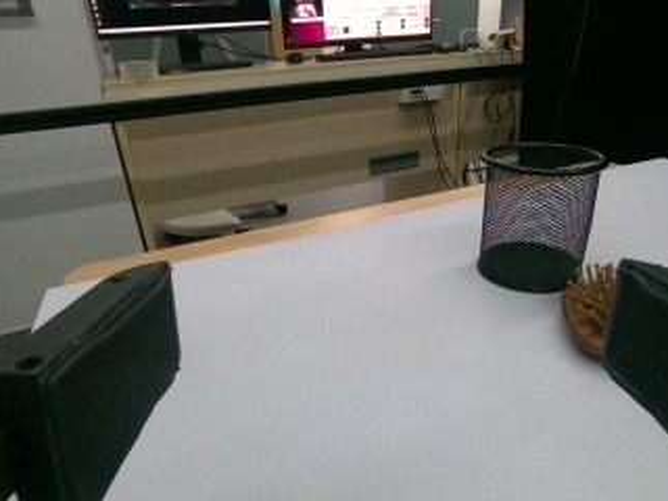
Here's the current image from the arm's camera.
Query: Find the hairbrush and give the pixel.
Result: column 593, row 303
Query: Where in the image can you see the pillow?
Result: No pillow in view.
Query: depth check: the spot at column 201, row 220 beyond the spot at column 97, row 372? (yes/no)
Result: Yes.
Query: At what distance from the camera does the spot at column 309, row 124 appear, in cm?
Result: 150.0
